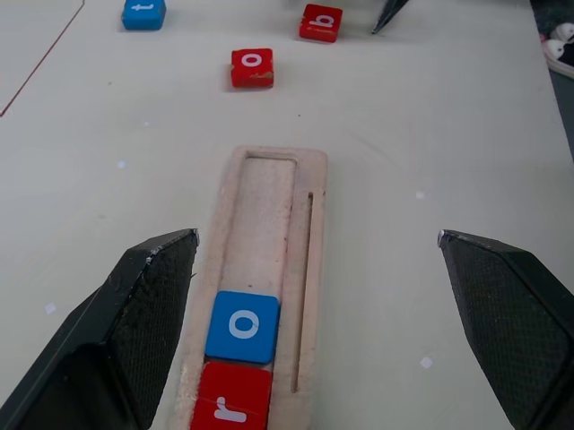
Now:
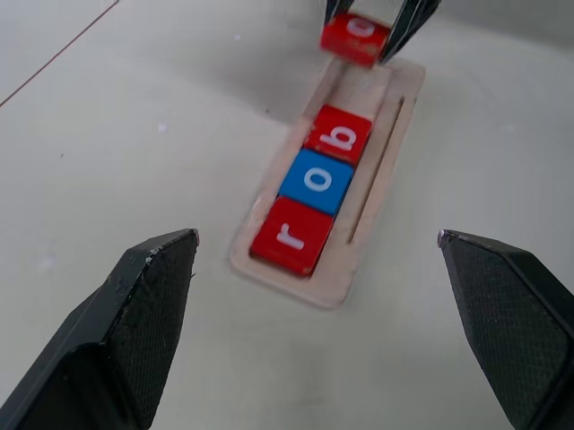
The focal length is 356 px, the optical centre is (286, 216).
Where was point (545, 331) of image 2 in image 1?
on the gripper
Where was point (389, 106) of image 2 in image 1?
[300, 207]
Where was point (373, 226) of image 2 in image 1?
[316, 358]
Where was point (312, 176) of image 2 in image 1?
[237, 321]
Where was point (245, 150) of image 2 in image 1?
hidden
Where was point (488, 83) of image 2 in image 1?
[392, 153]
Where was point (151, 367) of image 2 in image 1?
on the gripper
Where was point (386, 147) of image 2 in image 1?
[308, 258]
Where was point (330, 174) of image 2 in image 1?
[255, 314]
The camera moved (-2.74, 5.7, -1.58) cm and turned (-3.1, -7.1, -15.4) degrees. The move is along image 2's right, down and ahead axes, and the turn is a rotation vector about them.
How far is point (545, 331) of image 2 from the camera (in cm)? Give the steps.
Same point in image 1: it moves with the camera, so can't triangulate
Estimated depth ≈ 6.1 cm
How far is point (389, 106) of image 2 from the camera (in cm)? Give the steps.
Same point in image 1: (300, 207)
Lens distortion: small
Corrected for the turn = (300, 207) rotated by (3.1, 7.1, 15.4) degrees = (349, 198)
Disparity in y = 198 − 106 = 92 px
Pixels from centre = 198 − 216 = -18 px
Depth = (focal length × move down − pixels from centre × move ahead) ÷ disparity = (356 × 5.7 − (-18) × (-1.58)) ÷ 92 = (2029.2 − 28.44) ÷ 92 = 2000.76 ÷ 92 = 21.7 cm
